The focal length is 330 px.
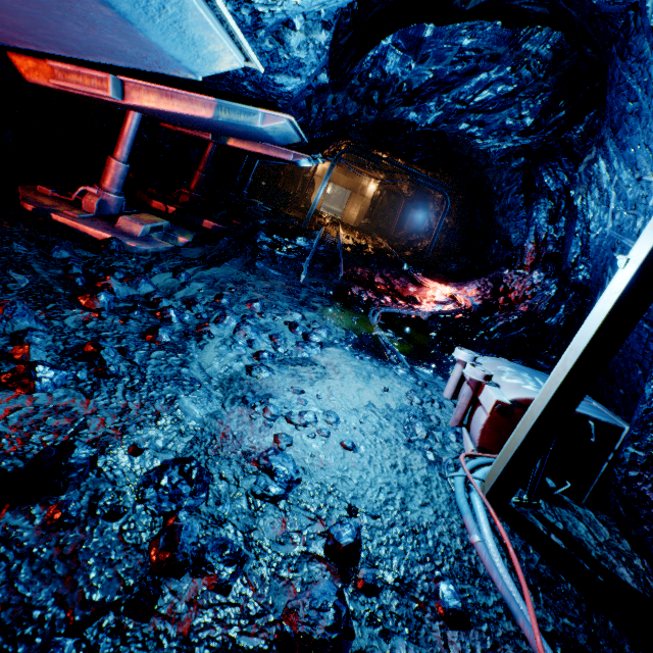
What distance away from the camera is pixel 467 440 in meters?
3.16

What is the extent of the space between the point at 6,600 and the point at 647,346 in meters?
4.91

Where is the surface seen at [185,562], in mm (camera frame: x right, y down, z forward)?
(-617, 1031, 1425)

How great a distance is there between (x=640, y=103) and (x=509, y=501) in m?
3.70

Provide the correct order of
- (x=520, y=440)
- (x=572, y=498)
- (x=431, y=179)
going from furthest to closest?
(x=431, y=179) > (x=572, y=498) > (x=520, y=440)

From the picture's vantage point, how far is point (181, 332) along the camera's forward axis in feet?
10.2

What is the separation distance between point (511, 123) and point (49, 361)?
6.33 metres

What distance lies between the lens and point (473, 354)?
13.0 feet

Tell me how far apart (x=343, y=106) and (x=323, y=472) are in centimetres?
567

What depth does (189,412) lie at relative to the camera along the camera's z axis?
2.23 metres

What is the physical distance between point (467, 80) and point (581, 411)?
4691 mm

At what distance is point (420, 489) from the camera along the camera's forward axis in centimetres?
242

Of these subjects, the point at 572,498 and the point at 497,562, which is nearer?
the point at 497,562

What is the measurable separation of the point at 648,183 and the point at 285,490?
4115 millimetres

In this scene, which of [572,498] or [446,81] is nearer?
[572,498]

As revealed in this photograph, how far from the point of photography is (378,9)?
492 centimetres

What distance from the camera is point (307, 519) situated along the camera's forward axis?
6.12 feet

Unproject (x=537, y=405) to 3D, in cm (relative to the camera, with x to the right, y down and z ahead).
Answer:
(148, 56, 229)

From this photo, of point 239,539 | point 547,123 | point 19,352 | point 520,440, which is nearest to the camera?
point 239,539

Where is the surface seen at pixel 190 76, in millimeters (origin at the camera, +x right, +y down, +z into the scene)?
(-869, -1599, 2084)

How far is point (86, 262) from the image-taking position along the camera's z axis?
3604 millimetres

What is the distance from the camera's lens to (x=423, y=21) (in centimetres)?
444

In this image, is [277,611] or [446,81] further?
[446,81]
